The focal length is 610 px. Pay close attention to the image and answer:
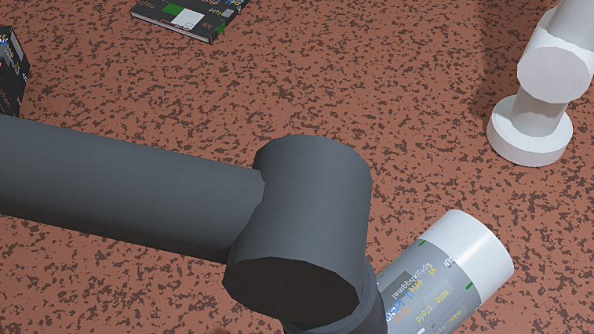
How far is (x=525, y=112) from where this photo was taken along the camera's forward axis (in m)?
0.716

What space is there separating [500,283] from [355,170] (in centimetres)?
26.2

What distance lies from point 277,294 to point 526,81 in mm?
487

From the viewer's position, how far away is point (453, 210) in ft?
1.710

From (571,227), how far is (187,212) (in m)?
0.554

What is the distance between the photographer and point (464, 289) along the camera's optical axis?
480 mm

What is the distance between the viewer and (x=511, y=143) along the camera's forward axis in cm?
73.3

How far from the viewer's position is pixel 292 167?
0.942ft

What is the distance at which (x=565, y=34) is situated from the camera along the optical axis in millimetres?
620

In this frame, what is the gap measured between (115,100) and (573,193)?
1.946 feet

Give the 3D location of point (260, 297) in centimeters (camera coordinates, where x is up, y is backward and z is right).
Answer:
(-6.2, -29.0, -1.7)

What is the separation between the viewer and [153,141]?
30.70 inches

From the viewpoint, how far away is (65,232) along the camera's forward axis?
0.697 m

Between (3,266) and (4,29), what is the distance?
32.4 cm

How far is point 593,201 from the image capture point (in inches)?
28.26

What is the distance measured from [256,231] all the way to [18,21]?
0.809m

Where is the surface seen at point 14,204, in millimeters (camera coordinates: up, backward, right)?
(-18, -292, -134)

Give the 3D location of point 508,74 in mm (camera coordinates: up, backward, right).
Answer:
(130, -853, 296)
